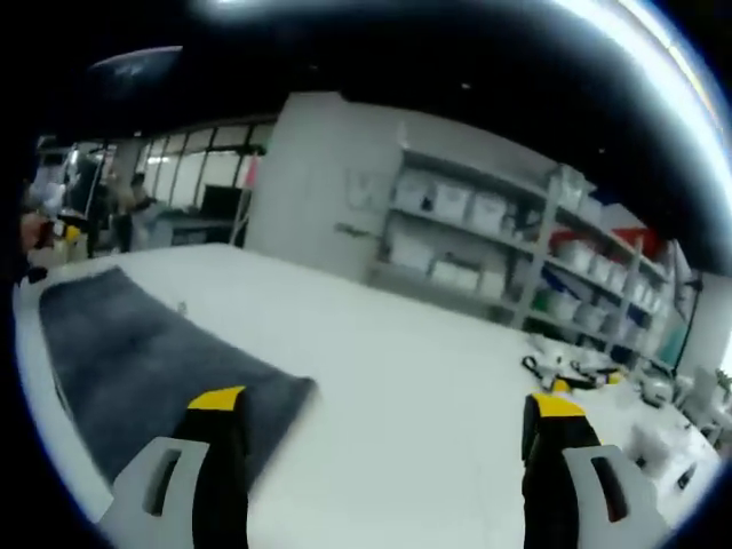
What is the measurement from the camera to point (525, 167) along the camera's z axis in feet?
7.590

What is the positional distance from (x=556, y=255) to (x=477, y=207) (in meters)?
1.202

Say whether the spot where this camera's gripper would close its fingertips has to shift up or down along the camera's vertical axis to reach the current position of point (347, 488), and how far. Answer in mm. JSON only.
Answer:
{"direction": "down", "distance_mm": 155}

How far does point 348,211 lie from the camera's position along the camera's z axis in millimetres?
2658

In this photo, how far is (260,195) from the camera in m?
2.593

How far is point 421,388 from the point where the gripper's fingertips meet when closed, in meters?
0.319

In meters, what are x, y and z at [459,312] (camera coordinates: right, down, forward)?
(0.872, 0.315, 2.654)

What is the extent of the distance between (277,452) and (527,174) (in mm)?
3216

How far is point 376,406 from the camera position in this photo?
1.096 feet

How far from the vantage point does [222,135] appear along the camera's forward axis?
3032 mm

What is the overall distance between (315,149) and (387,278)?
1.784 meters

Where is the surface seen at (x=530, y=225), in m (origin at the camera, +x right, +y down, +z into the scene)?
(1.721, -0.692, 2.395)

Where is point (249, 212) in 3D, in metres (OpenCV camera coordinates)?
(-1.656, -0.912, 2.604)

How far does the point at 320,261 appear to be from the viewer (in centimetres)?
278.2

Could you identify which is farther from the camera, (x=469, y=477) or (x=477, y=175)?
(x=477, y=175)

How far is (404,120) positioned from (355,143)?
65.3 cm

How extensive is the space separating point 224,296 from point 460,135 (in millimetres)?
2868

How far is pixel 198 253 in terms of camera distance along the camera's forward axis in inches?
31.75

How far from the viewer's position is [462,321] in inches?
35.40

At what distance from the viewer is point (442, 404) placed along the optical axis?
373 millimetres

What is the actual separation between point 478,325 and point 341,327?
59.2 centimetres

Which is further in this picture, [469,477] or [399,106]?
[399,106]

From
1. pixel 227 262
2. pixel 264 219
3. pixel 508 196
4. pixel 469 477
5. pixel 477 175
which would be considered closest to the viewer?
pixel 469 477

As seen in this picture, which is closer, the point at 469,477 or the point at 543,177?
the point at 469,477

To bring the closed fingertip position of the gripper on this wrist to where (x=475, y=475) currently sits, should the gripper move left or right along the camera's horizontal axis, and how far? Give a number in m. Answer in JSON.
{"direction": "right", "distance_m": 0.108}

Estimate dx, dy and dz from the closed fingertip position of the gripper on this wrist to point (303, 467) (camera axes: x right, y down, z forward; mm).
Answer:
(-96, 140, 68)

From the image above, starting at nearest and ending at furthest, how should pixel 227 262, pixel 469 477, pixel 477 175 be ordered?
1. pixel 469 477
2. pixel 227 262
3. pixel 477 175
